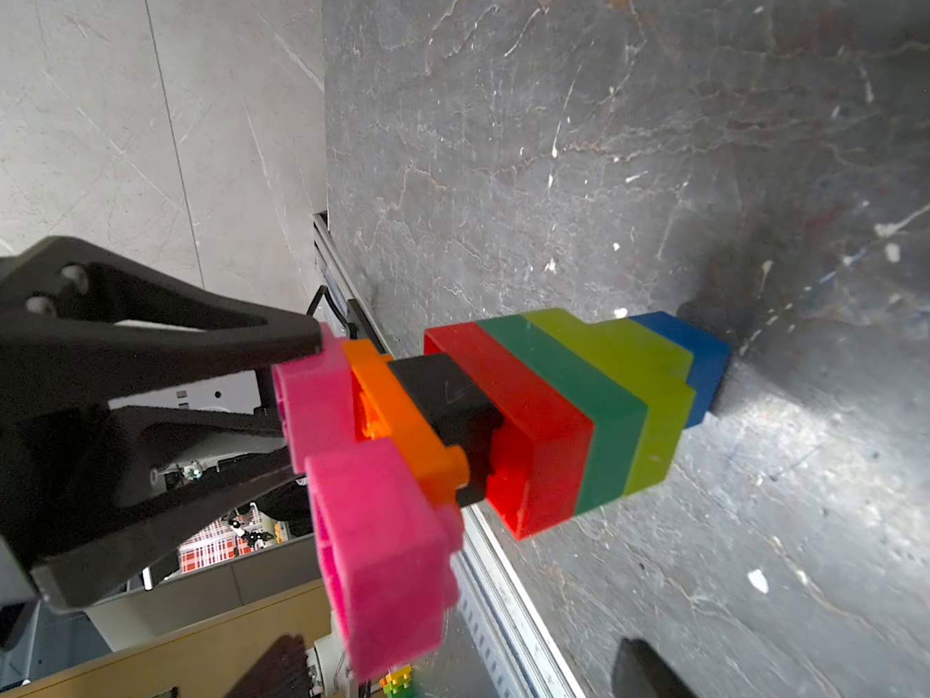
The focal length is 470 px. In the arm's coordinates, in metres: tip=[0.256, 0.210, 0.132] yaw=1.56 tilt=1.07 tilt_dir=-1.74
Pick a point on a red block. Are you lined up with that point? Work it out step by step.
Red block: pixel (557, 436)
Going straight down, the gripper lands at: (813, 495)
Offset right in the picture ≈ -0.025 m
Offset up in the picture ≈ 0.028 m
Picture right, in the arm's axes = (cos(yaw), sin(yaw)) = (cos(1.56), sin(1.56)) = (0.011, 1.000)
Picture up, in the arm's axes = (-sin(yaw), cos(yaw)) = (-1.000, 0.011)
Move = offset right × picture right + offset up × picture up = -0.025 × (0.011, 1.000) + 0.028 × (-1.000, 0.011) = (-0.028, -0.025) m
Target = tip + move = (0.256, 0.210) + (-0.028, -0.025) = (0.228, 0.185) m
Length of the move = √((-0.028)² + (-0.025)²) = 0.038 m
Lined up (within 0.02 m)? 0.038 ≥ 0.02, so no
